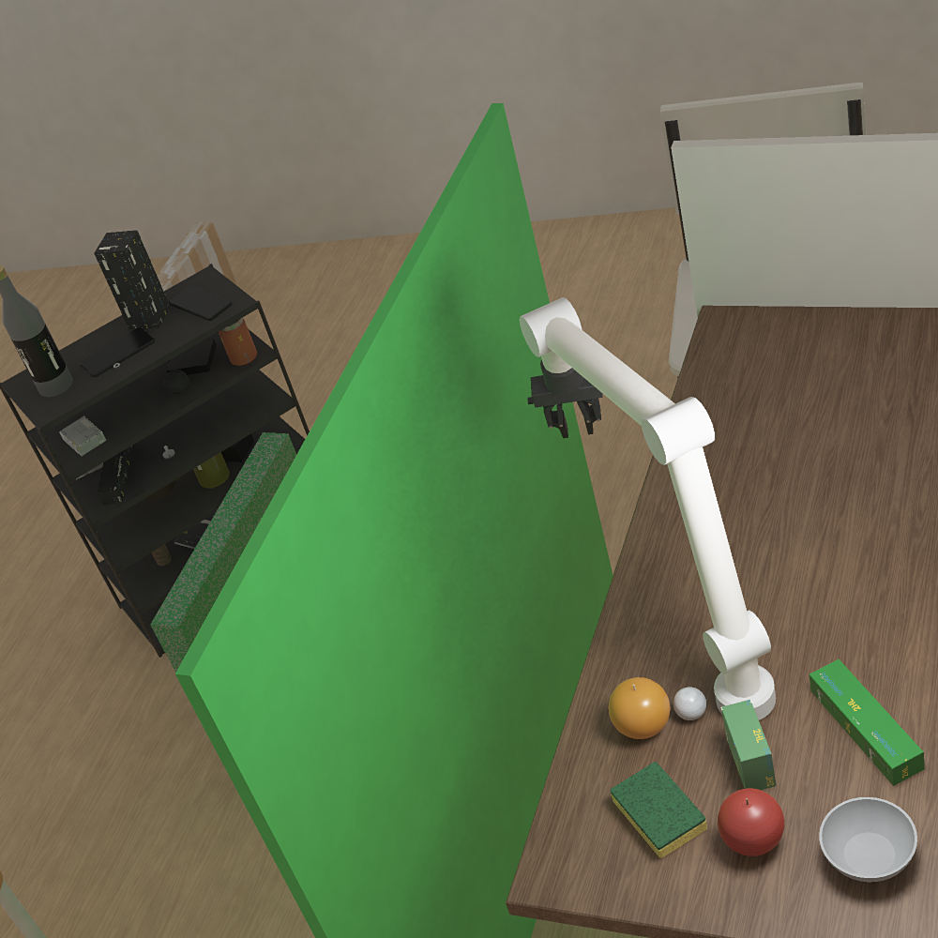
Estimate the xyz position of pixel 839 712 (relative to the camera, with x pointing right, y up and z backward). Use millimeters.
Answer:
(464, -305, -1941)

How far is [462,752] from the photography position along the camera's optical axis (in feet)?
8.217

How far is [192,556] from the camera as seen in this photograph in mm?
3076

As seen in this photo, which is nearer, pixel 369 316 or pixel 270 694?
pixel 270 694

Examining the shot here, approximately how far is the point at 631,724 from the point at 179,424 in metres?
1.857

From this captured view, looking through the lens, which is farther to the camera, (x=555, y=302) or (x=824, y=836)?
(x=555, y=302)

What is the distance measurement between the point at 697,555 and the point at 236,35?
3003mm

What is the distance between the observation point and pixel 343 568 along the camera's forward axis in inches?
81.38

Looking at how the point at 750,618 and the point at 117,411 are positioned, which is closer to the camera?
the point at 750,618

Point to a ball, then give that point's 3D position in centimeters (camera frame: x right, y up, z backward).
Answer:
(689, 703), at (28.4, -30.2, -199.2)

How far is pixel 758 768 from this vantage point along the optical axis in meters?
1.888

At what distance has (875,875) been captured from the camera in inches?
69.03

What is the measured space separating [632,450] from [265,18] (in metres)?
1.645

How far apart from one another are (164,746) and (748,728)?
185.1cm

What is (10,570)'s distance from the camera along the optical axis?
3993 millimetres

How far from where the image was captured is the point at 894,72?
4.146 meters

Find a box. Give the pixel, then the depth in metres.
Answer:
(748, 746), 1.887 metres

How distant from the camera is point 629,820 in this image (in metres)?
1.919

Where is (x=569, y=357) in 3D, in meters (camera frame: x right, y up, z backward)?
(0.128, 0.141, -1.968)
